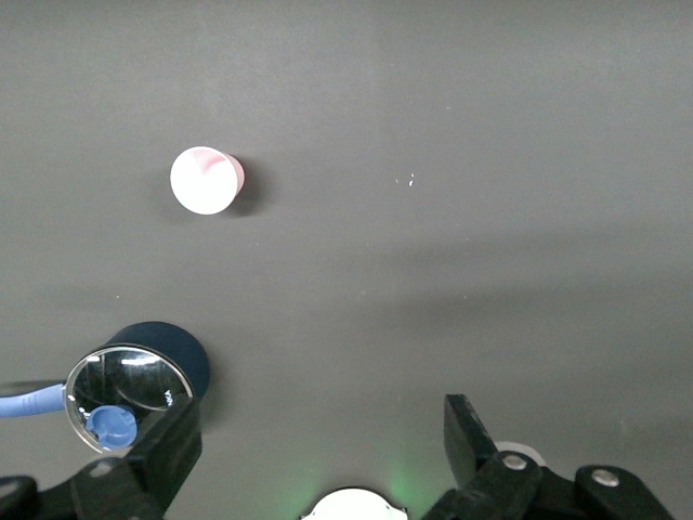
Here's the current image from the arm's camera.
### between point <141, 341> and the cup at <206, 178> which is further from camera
point <141, 341>

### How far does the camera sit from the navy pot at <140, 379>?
56.8 centimetres

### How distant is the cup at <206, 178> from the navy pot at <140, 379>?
29.3 centimetres

